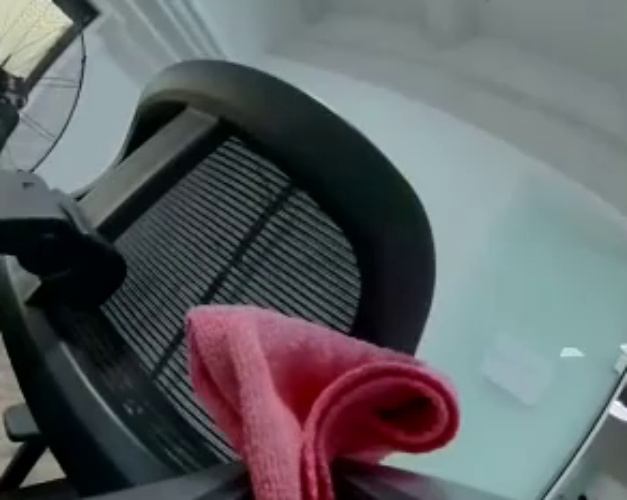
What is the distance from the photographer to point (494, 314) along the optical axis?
1.36 meters

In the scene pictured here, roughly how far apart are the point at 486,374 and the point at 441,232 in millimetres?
720

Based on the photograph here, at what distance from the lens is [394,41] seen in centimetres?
235.0

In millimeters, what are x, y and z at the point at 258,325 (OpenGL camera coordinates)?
(-17, -23, -97)

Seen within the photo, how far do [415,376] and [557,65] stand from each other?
287.7 cm

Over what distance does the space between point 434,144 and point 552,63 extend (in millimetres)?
1282

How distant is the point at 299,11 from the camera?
8.692ft

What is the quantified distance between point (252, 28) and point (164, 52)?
734 mm

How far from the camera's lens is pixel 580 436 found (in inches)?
40.90

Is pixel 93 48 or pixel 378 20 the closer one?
pixel 93 48

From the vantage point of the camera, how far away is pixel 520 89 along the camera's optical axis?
6.255 feet

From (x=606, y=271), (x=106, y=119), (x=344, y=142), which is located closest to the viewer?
(x=344, y=142)

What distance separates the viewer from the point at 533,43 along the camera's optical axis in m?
1.92

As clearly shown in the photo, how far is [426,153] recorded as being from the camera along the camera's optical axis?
1813 millimetres

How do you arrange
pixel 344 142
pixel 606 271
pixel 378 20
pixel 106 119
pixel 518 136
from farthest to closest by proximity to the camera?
pixel 378 20, pixel 106 119, pixel 518 136, pixel 606 271, pixel 344 142

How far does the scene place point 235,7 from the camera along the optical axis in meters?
2.25

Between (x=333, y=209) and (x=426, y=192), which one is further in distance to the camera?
(x=426, y=192)

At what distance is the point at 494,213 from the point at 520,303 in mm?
484

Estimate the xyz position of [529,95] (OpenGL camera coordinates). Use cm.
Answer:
(140.7, 106.8, -187.0)

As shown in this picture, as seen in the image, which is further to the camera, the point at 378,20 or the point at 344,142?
the point at 378,20

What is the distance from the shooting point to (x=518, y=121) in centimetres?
179.9

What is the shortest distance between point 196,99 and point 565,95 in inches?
101.92

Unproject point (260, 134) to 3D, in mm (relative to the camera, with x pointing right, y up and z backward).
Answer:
(-24, 55, -150)
